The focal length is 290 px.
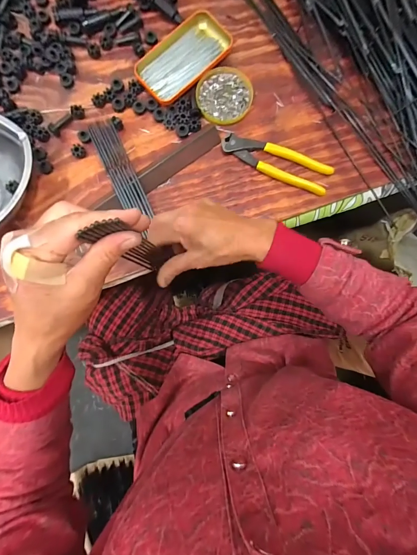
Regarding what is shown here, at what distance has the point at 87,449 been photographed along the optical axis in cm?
116.5

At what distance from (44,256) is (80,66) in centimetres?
40.7

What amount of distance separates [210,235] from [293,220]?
0.196 meters

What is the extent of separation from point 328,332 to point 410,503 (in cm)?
40.1

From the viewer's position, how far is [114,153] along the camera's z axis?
413 millimetres

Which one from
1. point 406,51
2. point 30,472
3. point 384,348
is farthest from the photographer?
point 406,51

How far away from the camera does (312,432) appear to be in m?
0.227

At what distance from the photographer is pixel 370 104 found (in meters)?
0.447

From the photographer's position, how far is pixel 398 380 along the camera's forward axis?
27.4 centimetres

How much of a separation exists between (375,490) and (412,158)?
450 millimetres

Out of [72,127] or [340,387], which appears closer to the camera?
[340,387]

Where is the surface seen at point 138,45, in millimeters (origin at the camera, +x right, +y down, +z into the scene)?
(-107, -356, 448)

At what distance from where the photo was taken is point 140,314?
1.977 ft

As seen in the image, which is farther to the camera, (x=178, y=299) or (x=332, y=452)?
(x=178, y=299)

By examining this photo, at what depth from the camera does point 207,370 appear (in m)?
0.512

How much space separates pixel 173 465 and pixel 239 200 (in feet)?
1.127

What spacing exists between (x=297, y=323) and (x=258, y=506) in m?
0.376

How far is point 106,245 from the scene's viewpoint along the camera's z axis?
9.02 inches

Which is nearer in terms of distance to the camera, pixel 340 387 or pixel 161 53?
pixel 340 387

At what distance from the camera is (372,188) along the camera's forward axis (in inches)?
17.77

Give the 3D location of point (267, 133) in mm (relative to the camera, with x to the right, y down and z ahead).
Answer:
(90, -218, 445)

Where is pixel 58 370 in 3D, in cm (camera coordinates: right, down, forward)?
(-13.5, 8.4, 26.3)

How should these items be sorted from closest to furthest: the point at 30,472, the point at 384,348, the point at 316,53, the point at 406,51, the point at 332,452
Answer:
the point at 332,452
the point at 30,472
the point at 384,348
the point at 406,51
the point at 316,53
